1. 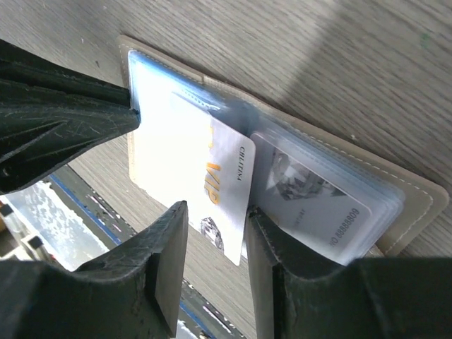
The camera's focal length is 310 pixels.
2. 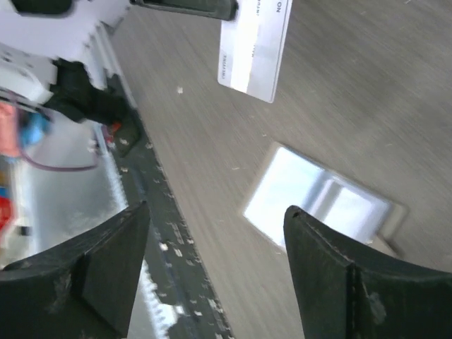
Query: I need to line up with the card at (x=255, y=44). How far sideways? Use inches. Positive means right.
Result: +1.0
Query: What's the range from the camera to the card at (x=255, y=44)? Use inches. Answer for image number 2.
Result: 8.2
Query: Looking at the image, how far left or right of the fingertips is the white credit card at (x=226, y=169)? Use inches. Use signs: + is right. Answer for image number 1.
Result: +0.2
